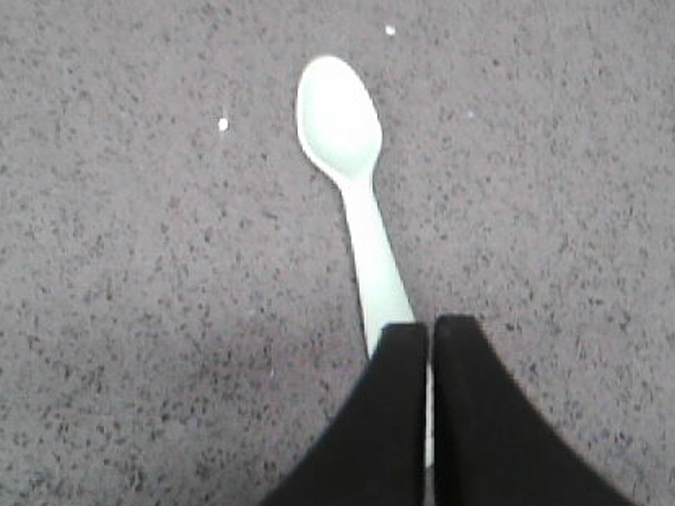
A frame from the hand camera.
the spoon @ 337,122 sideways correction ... left 3 centimetres
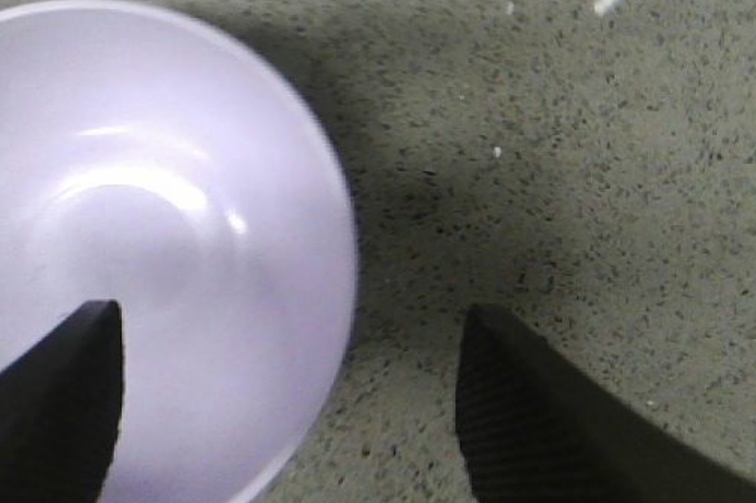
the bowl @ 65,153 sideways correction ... left 7 centimetres
